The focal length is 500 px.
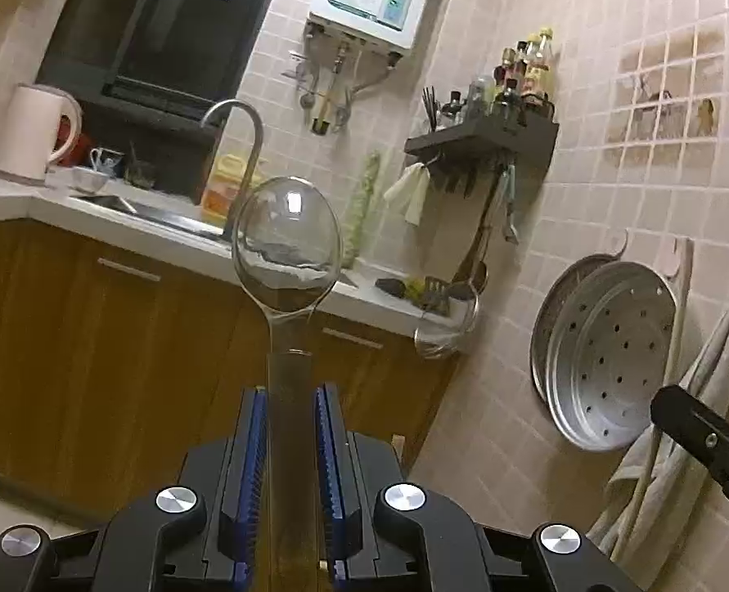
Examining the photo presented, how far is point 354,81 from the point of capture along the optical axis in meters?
1.538

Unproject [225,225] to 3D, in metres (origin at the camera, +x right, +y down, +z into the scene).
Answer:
(-0.413, -0.212, 1.452)

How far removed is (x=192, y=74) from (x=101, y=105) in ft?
1.086

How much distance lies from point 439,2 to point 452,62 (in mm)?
253

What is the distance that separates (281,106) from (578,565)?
164.4 cm

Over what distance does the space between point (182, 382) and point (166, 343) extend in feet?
0.315

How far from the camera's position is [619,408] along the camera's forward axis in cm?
66.4

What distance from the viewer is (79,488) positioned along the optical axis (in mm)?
1057

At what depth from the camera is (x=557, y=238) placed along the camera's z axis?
3.113 feet

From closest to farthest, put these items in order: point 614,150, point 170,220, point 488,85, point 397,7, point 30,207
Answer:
point 614,150, point 30,207, point 488,85, point 170,220, point 397,7

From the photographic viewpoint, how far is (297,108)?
155.5 centimetres

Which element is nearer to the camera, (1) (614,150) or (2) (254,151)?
(1) (614,150)

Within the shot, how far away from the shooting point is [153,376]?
1038 mm

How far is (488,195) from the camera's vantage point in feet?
3.669

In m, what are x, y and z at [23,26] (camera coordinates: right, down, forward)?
(-1.012, -0.831, 1.107)

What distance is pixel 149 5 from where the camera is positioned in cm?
141.7

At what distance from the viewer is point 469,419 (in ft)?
3.483

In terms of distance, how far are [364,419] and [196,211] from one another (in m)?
0.844

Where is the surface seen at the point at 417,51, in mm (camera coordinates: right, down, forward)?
(200, -818, 1555)

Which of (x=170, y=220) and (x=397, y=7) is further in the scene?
(x=397, y=7)

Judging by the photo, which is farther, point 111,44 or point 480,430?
point 111,44

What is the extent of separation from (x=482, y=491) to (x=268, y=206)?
0.906 meters

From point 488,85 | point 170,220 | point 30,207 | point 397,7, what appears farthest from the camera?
point 397,7
